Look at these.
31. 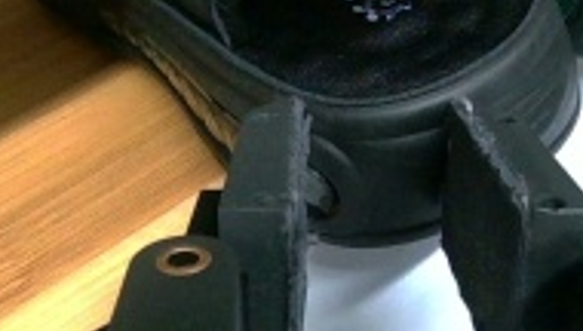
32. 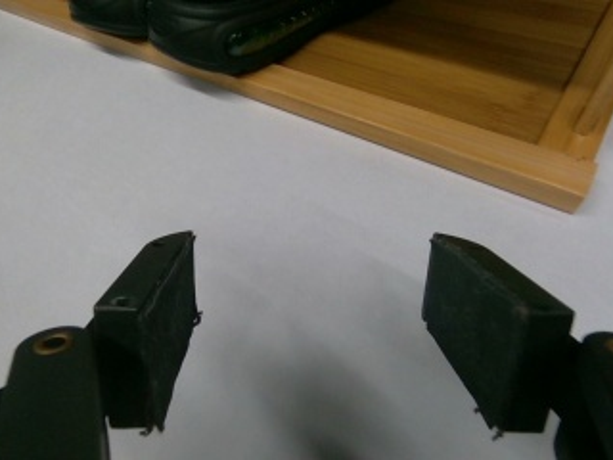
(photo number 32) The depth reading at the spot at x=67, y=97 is 9 inches.
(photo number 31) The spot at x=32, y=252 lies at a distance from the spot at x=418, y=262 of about 3 inches.
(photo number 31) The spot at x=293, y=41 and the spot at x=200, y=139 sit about 2 inches from each other.
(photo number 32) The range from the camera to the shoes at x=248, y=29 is 8 inches.
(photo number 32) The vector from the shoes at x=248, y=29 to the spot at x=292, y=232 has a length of 4 inches.
